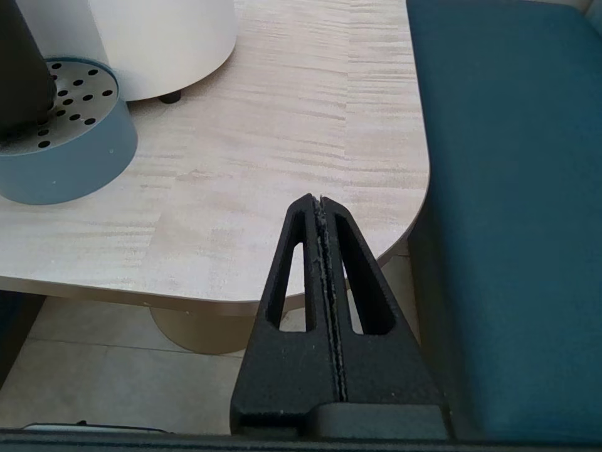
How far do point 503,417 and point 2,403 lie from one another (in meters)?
1.05

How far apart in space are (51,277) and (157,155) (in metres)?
0.13

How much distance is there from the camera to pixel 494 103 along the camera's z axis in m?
0.89

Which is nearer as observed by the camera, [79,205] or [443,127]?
[79,205]

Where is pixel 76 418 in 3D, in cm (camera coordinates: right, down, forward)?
(-51.6, 44.2, 89.9)

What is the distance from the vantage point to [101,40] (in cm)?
30.9

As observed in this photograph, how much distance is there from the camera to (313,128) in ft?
1.18

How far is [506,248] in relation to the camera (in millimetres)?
664

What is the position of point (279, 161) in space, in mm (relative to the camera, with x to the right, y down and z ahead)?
(-18, -53, 332)

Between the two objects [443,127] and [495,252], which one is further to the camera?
[443,127]

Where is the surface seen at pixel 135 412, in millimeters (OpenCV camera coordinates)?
(-379, 426, 905)

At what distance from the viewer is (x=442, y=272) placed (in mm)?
685

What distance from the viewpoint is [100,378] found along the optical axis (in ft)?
3.11

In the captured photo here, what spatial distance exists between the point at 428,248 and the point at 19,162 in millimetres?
666

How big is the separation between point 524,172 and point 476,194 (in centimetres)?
11.5

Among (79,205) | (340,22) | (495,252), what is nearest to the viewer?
(79,205)

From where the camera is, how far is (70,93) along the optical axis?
304 millimetres

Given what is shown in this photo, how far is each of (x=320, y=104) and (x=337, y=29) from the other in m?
0.14

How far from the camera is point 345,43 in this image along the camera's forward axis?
450mm

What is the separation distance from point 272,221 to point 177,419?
789mm

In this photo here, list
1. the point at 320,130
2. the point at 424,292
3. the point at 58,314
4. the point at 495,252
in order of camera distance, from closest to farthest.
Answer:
the point at 320,130, the point at 495,252, the point at 424,292, the point at 58,314

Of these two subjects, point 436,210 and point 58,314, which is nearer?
point 436,210

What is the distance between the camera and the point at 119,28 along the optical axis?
304mm
